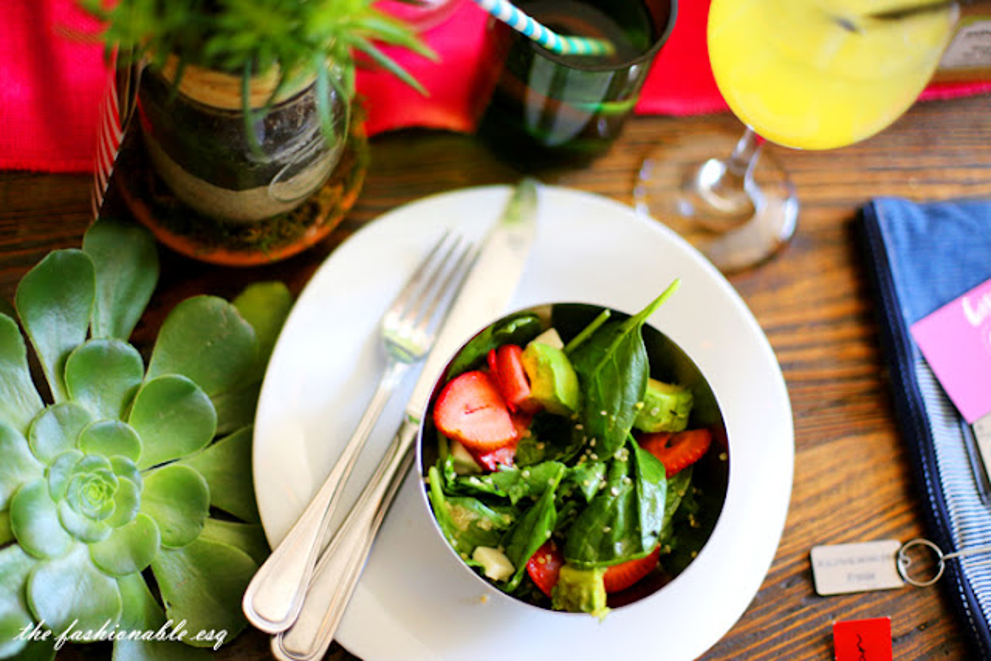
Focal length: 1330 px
**Question:** Quick check: how far is the avocado slice at (x=552, y=378) from the glass jar terrarium at (x=242, y=164)?
**Answer:** ~153 mm

**Question:** how far the silver fork at (x=400, y=353) from point (x=771, y=446)
**Answer:** ~171 mm

**Question:** What's the camera's distance to the avocado slice at (x=552, y=378)?
**Answer:** ~551 mm

**Question:** Of the glass jar terrarium and the white name tag, which is a longer way from the camera?
**Answer:** The white name tag

**Question:** Estimate depth: the silver fork.
**Answer:** ~587 mm

